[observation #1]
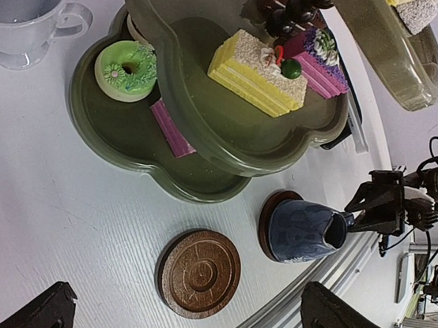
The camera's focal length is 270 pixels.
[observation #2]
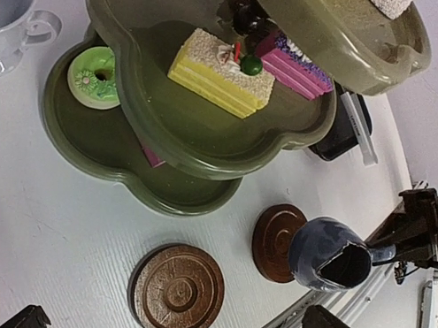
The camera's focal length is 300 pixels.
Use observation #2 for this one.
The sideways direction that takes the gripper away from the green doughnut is right.
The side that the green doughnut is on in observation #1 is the left.
